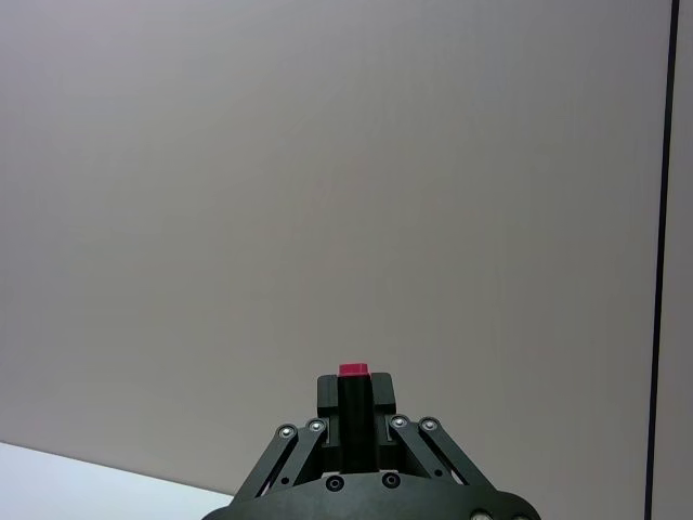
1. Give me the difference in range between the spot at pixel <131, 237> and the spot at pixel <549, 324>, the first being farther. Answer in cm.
12.6 centimeters
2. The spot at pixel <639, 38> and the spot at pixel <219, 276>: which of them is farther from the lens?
the spot at pixel <219, 276>
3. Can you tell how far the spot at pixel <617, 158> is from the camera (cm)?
29.4 centimeters
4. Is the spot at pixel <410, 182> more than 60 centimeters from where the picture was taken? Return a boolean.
false
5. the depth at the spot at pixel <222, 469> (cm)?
44.7 centimeters
